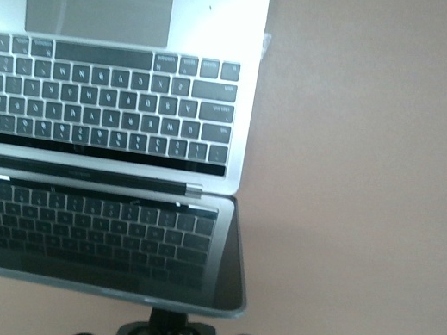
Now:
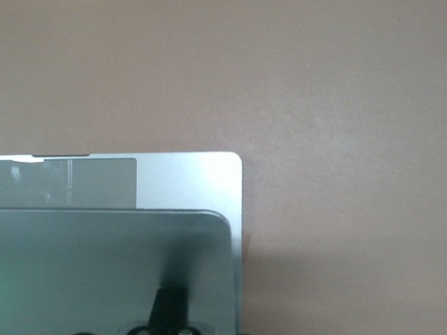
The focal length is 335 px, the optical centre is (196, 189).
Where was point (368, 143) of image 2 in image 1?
out of view
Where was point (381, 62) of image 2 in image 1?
out of view
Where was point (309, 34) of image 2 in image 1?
out of view
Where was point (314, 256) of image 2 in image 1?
[321, 59]
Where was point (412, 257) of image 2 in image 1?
[400, 68]
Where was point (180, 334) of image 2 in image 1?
on the gripper
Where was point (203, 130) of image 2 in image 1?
out of view
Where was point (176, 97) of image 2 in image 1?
out of view
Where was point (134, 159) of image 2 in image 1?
out of view
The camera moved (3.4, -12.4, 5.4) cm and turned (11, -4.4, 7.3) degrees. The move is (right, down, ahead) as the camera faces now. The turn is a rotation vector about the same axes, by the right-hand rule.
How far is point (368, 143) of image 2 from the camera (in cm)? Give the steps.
Same point in image 1: out of view, so can't triangulate
Depth by eye ≈ 24.9 cm
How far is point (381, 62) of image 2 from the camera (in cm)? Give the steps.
Same point in image 1: out of view, so can't triangulate
Depth by eye ≈ 25.1 cm
